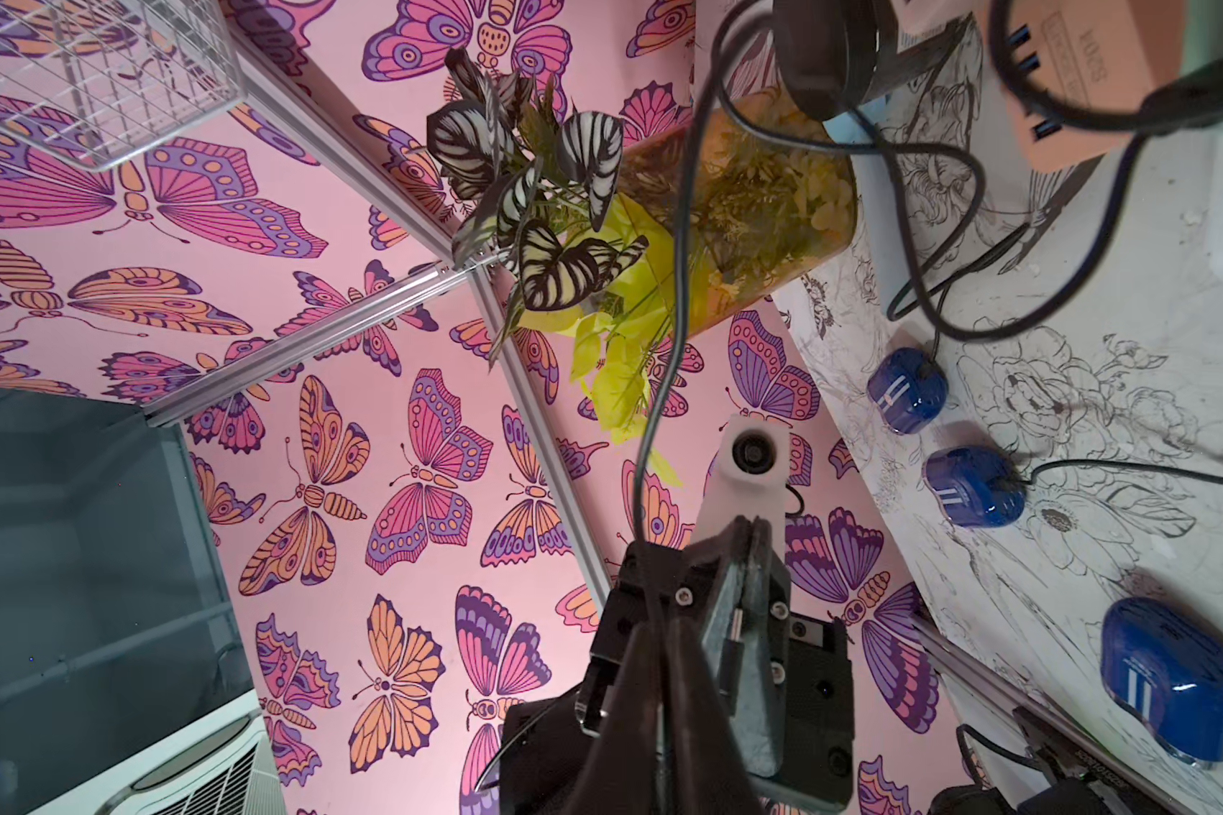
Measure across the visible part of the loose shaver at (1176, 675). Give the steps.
Real span ≈ 5.9 cm
Edge pixels: (1143, 725), (1206, 631)
Span in pixels = √((1206 - 1143)² + (725 - 631)²) = 113 px
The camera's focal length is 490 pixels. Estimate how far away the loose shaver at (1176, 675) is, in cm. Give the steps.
Depth = focal length · real span / span in pixels = 490 · 5.9 / 113 = 25.6 cm
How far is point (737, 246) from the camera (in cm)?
36.6
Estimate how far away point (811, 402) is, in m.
0.74
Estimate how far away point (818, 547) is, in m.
0.71
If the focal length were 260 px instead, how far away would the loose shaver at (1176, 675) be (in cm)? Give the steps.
Depth = focal length · real span / span in pixels = 260 · 5.9 / 113 = 13.6 cm
